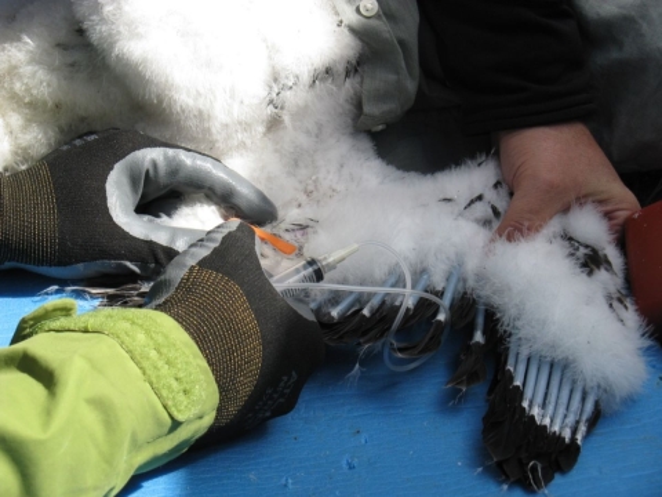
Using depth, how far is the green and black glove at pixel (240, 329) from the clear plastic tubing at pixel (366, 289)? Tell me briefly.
The distance is about 9.3 centimeters.
